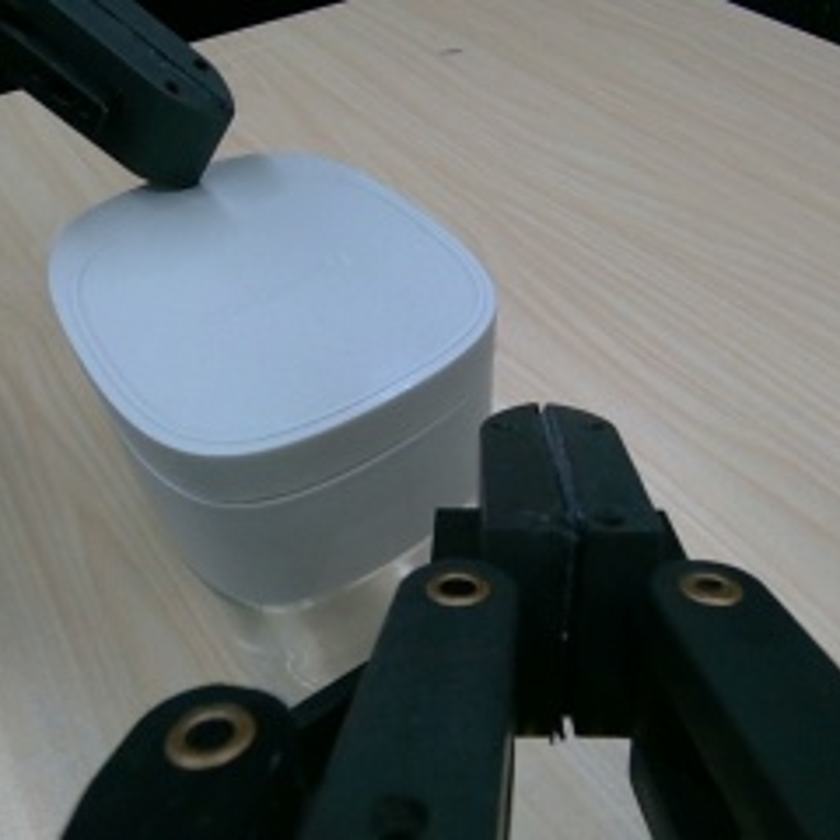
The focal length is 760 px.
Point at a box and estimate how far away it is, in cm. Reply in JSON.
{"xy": [278, 358], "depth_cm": 13.3}
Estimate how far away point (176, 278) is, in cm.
14.6
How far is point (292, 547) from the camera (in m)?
0.139
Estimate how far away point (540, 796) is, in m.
0.193
